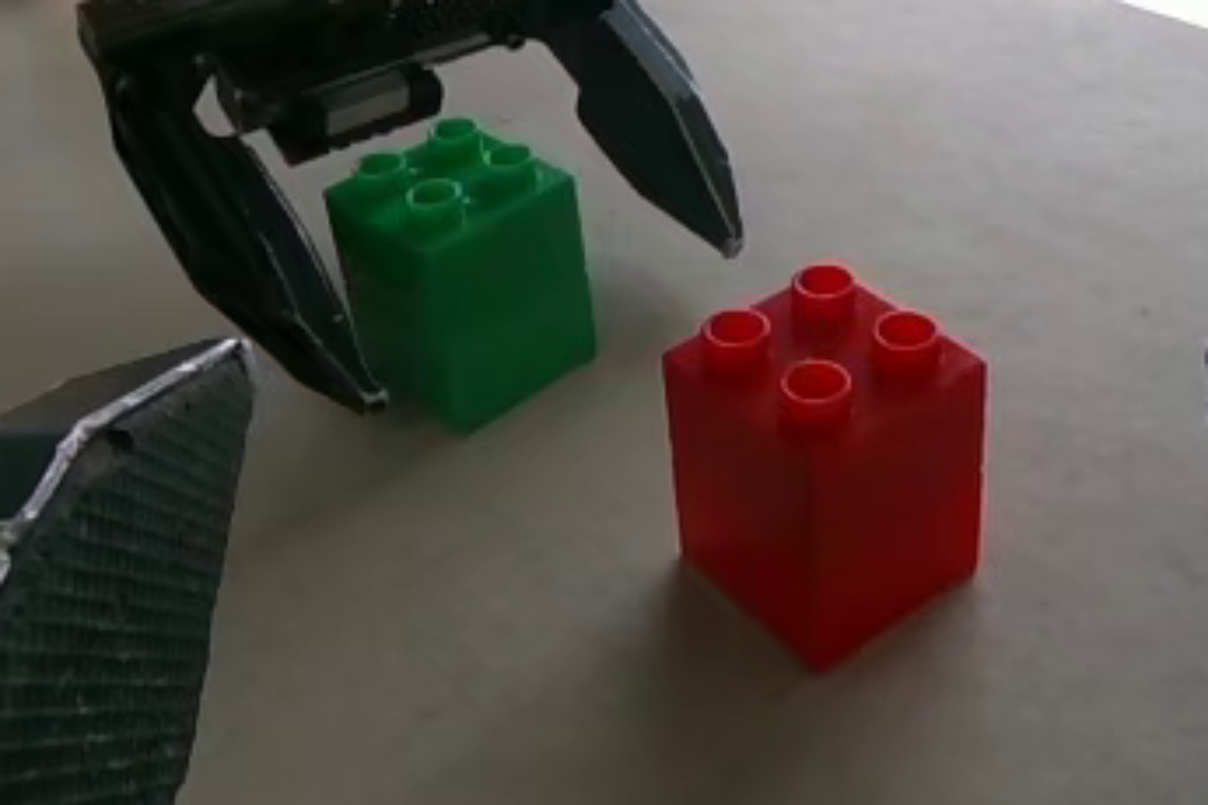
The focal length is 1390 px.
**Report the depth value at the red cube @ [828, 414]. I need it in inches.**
6.5 inches

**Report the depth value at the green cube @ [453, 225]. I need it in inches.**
8.7 inches

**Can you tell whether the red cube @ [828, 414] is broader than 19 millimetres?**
yes

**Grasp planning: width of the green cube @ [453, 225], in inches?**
1.6 inches

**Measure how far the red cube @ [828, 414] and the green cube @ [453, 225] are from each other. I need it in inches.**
3.1 inches

